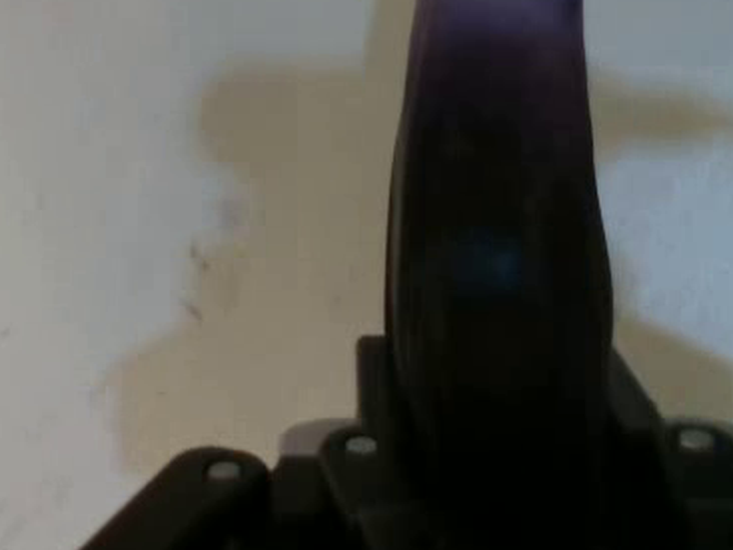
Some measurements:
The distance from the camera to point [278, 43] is 29.1 cm.
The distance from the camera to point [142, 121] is 29.7 cm.
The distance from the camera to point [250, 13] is 29.1 cm.
